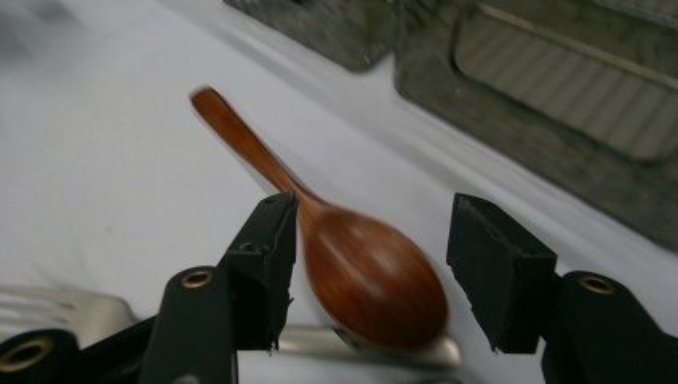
<question>I want the one farther from the camera, the spot at pixel (488, 21) or the spot at pixel (483, 223).</question>
<answer>The spot at pixel (488, 21).</answer>
<question>How far is the spot at pixel (64, 80) from where the picture was taken, in mm?</question>
<answer>238 millimetres.</answer>
<question>Tell me if the spot at pixel (461, 356) is farther away than the spot at pixel (34, 20). Write 1 for yes and 0 for no.</question>
<answer>0</answer>
<question>Estimate the distance between the camera and the spot at pixel (184, 56). Report lengths in mm.</question>
<answer>234 millimetres.</answer>
<question>How far away from the viewer does the spot at pixel (658, 276) sit, in mm?</question>
<answer>126 millimetres.</answer>
<question>What's the straight distance from the spot at pixel (461, 356) over to the spot at pixel (184, 56), in mm?</question>
<answer>238 millimetres.</answer>
<question>Find the real distance, not the image one, between the spot at pixel (658, 276) and the spot at pixel (488, 21). Report lengths in mm.</question>
<answer>111 millimetres.</answer>
